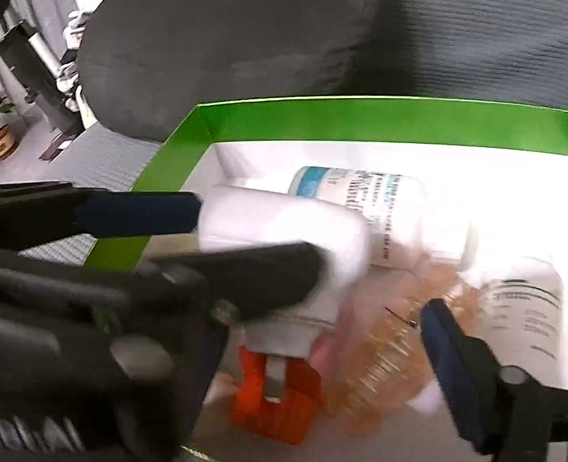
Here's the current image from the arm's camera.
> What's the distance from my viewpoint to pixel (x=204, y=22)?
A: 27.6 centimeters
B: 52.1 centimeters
A
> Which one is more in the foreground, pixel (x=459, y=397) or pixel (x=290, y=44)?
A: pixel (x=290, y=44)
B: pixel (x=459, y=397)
B
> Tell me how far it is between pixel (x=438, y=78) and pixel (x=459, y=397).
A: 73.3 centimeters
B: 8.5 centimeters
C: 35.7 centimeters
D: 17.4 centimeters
C
